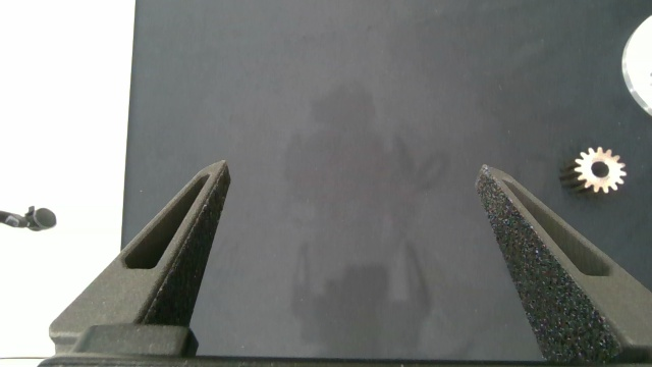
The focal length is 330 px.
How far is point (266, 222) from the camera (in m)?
0.341
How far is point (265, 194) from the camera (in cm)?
34.7
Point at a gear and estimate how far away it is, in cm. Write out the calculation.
Location: (598, 168)
Edges: (575, 170), (621, 170)
Span in the image = 621 − 575 = 46 px
Real span ≈ 4.0 cm
Distance = focal length × real span ÷ span in the image = 330 × 4.0 ÷ 46 = 28.7 cm
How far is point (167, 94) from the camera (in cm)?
38.1
